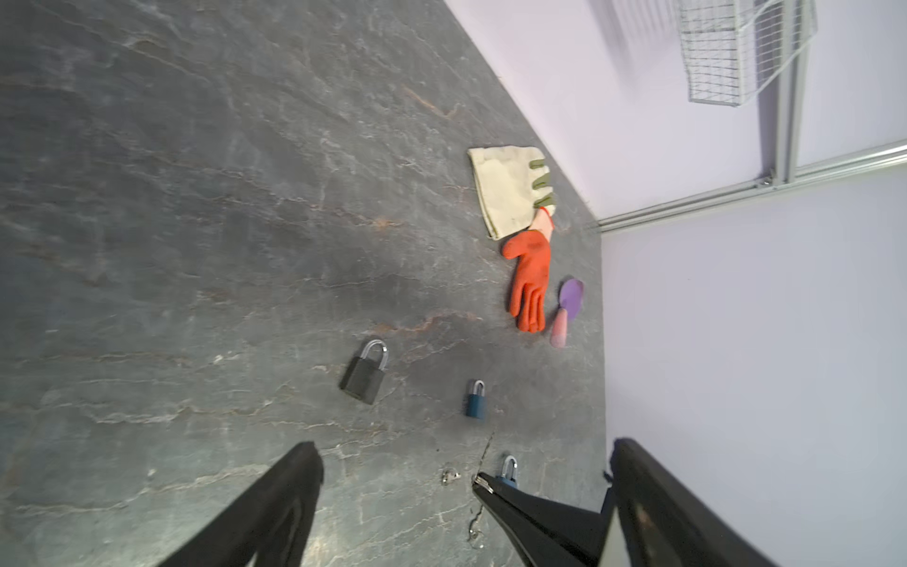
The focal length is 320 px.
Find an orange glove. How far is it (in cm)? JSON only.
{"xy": [527, 244], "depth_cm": 53.1}
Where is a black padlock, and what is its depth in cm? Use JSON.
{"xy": [360, 382], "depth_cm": 27.4}
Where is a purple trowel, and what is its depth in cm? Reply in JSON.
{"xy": [571, 290], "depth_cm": 65.8}
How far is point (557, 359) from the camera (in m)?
0.594
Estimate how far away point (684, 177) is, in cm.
76.9
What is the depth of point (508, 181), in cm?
51.7
